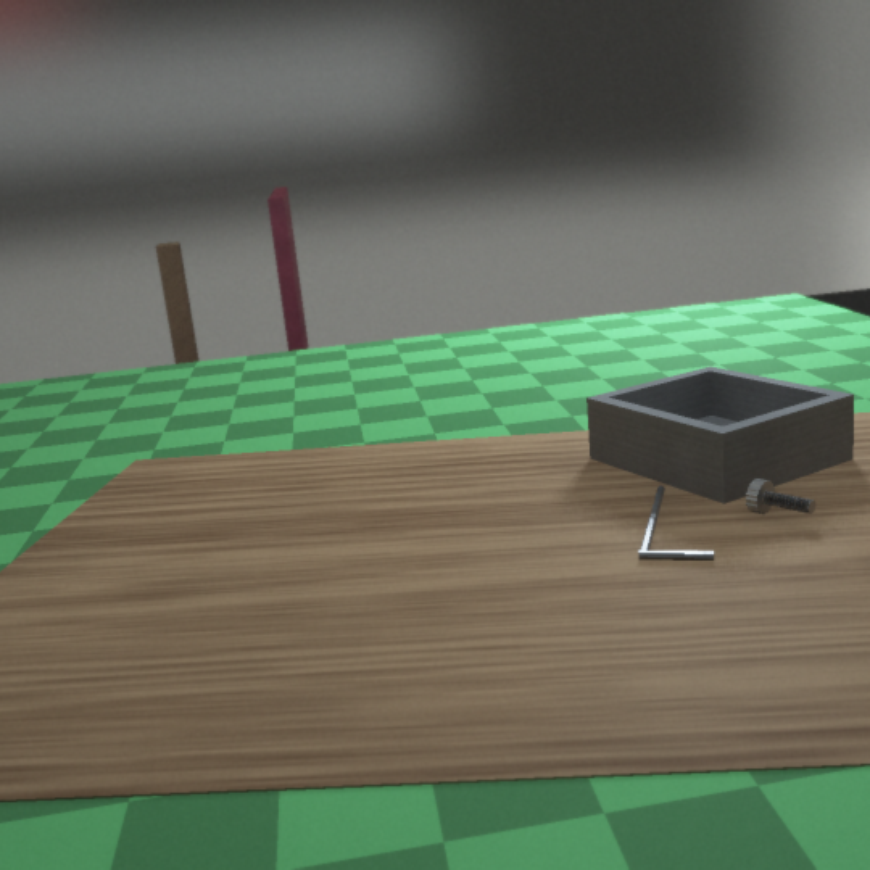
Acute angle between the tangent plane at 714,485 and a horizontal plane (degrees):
90
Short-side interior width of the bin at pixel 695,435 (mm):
68
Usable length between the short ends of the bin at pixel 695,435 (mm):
78
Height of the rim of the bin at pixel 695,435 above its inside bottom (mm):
24
